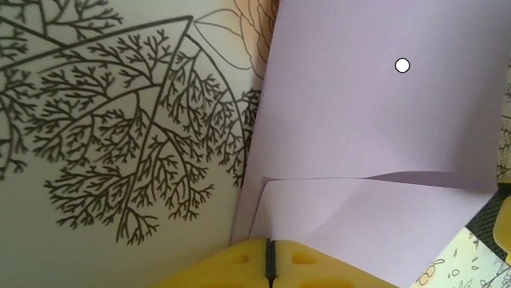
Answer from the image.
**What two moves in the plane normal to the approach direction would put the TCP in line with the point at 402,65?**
Needs 3.8 cm right and 4.1 cm up to point at the point at 402,65.

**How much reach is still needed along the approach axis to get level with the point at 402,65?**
About 3.2 cm along the axis.

